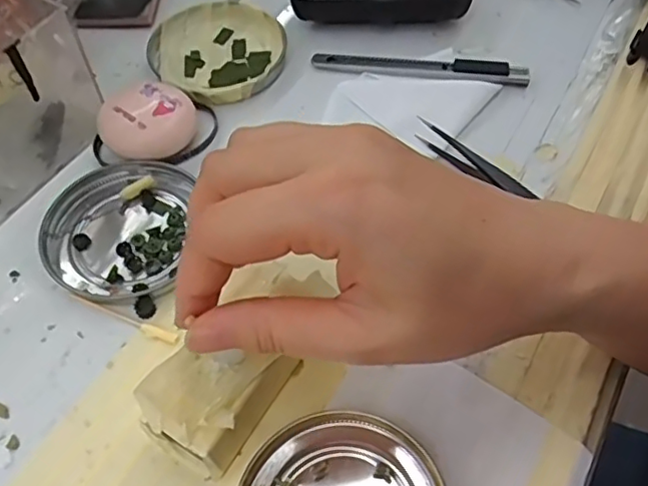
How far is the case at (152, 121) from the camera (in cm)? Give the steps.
Endpoints: (96, 121), (197, 121)
Real span ≈ 5.3 cm
Span in the image = 197 − 96 = 101 px
Focal length ≈ 600 px
Distance from the camera = focal length × real span ÷ span in the image = 600 × 5.3 ÷ 101 = 31.5 cm
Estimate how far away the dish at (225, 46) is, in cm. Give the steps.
Endpoints: (146, 52), (286, 52)
Real span ≈ 8.3 cm
Span in the image = 286 − 146 = 140 px
Distance from the camera = focal length × real span ÷ span in the image = 600 × 8.3 ÷ 140 = 35.6 cm
